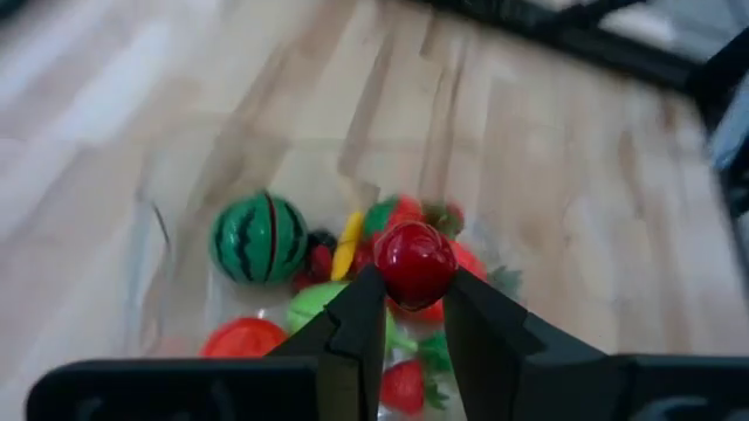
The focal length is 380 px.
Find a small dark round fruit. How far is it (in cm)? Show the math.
Pixel: (414, 256)
Edge pixels: (400, 225), (433, 302)
Apparent size = √((433 − 400)² + (302 − 225)²) = 84 px
True size ≈ 2.2 cm
Distance = focal length × true size ÷ apparent size = 380 × 2.2 ÷ 84 = 10.0 cm
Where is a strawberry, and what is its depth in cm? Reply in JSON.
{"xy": [406, 387], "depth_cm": 23.0}
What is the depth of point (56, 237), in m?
0.259
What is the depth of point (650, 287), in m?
0.339
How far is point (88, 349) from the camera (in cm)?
23.2
